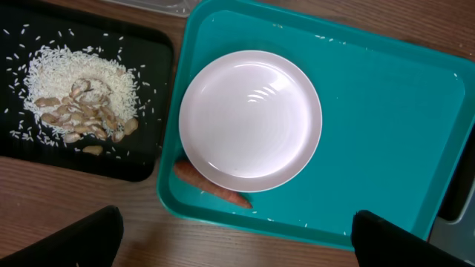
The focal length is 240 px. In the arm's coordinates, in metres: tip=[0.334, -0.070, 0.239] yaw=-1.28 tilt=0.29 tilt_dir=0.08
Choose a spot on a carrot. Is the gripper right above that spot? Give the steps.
Carrot: pixel (185, 170)
Where the gripper would land: (226, 129)
Gap right in the image ≈ -0.053 m
Gap up in the image ≈ -0.054 m
Image right, in the arm's axes = (cos(yaw), sin(yaw)) = (cos(-1.28), sin(-1.28)) = (0.287, -0.958)
Image up, in the arm's axes = (-sin(yaw), cos(yaw)) = (0.958, 0.287)
Move = gap right * image right + gap up * image up = -0.053 * (0.287, -0.958) + (-0.054) * (0.958, 0.287) = (-0.067, 0.035) m
New position = tip + move = (0.334, -0.070) + (-0.067, 0.035) = (0.267, -0.035) m
Distance to move = sqrt((-0.067)^2 + 0.035^2) = 0.076 m
Lined up (within 0.02 m)? 0.076 >= 0.02, so no
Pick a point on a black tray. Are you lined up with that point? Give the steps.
Black tray: pixel (145, 44)
Where the gripper would land: (226, 129)
Gap right in the image ≈ -0.103 m
Gap up in the image ≈ 0.108 m
Image right, in the arm's axes = (cos(yaw), sin(yaw)) = (cos(-1.28), sin(-1.28)) = (0.287, -0.958)
Image up, in the arm's axes = (-sin(yaw), cos(yaw)) = (0.958, 0.287)
Move = gap right * image right + gap up * image up = -0.103 * (0.287, -0.958) + 0.108 * (0.958, 0.287) = (0.074, 0.130) m
New position = tip + move = (0.334, -0.070) + (0.074, 0.130) = (0.408, 0.060) m
Distance to move = sqrt(0.074^2 + 0.130^2) = 0.150 m
Lined up (within 0.02 m)? 0.150 >= 0.02, so no
